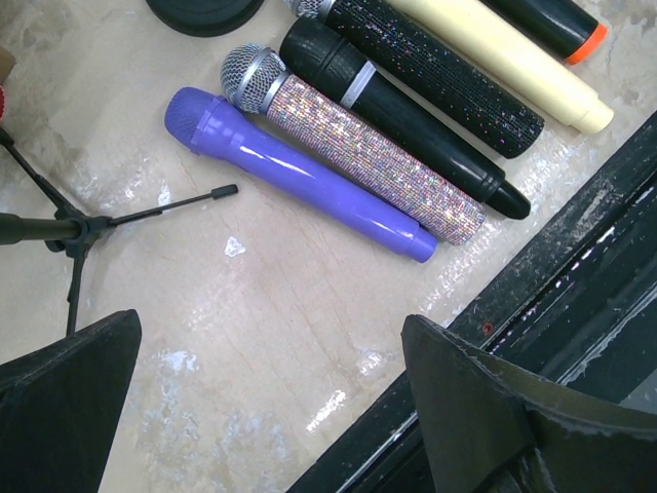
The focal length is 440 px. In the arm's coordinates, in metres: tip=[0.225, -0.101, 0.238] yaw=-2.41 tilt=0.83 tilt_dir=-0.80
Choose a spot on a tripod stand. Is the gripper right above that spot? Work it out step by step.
Tripod stand: pixel (75, 230)
Where the gripper would land: (293, 274)
Error right in the image ≈ -0.158 m
Error up in the image ≈ 0.035 m
Image right, in the arm's axes = (cos(yaw), sin(yaw)) = (cos(-2.41), sin(-2.41)) = (-0.744, -0.668)
Image up, in the arm's axes = (-sin(yaw), cos(yaw)) = (0.668, -0.744)
Move = error right × image right + error up × image up = -0.158 × (-0.744, -0.668) + 0.035 × (0.668, -0.744) = (0.141, 0.080) m
Target = tip + move = (0.225, -0.101) + (0.141, 0.080) = (0.366, -0.021) m
Length of the move = √(0.141² + 0.080²) = 0.162 m
Lined up (within 0.02 m)? 0.162 ≥ 0.02, so no
